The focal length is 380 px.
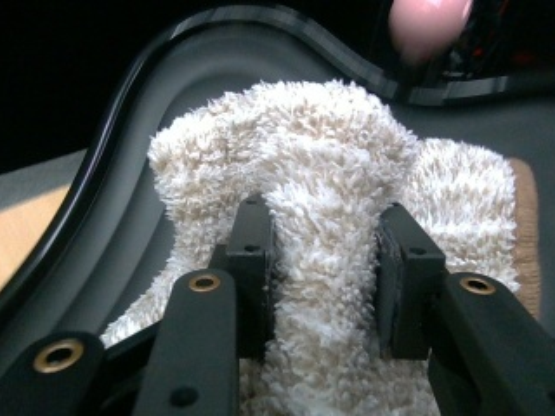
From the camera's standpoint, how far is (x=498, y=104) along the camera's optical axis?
0.576ft

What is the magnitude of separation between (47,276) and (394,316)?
157 mm

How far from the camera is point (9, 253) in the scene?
355mm

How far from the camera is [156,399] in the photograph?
0.047 metres

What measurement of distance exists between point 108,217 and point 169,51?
97 mm

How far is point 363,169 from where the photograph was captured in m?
0.095

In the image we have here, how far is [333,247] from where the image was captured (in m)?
0.089

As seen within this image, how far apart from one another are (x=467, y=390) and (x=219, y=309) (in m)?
0.044

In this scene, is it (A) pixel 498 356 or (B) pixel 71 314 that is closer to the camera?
(A) pixel 498 356

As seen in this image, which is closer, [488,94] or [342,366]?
[342,366]

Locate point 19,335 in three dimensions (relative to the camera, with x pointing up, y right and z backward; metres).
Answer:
(-0.055, -0.111, -0.163)

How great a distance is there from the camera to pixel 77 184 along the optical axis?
0.179m

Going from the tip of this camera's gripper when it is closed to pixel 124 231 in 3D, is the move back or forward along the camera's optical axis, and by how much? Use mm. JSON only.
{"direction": "forward", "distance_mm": 63}

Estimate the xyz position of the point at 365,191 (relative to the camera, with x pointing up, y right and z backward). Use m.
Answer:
(0.004, 0.022, -0.095)

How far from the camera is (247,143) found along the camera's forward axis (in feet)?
0.365

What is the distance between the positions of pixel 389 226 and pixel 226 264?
0.039 m

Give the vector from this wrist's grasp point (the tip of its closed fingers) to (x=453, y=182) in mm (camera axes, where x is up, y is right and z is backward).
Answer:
(14, 44, -1)

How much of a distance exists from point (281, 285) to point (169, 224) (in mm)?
100

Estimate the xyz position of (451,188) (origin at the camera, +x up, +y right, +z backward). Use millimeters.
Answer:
(6, 52, -113)

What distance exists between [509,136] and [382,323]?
0.446 ft

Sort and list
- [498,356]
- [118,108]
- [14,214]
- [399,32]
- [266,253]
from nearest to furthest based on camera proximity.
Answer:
[498,356] → [266,253] → [399,32] → [118,108] → [14,214]

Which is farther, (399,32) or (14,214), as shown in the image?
(14,214)

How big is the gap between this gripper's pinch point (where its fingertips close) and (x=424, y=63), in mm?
102

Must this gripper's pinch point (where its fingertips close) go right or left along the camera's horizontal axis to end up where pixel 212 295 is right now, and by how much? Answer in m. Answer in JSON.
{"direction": "left", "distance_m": 0.021}

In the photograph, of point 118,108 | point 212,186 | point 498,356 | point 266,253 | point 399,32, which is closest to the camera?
point 498,356

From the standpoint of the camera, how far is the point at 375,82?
7.11 inches

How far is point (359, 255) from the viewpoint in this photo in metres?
0.089
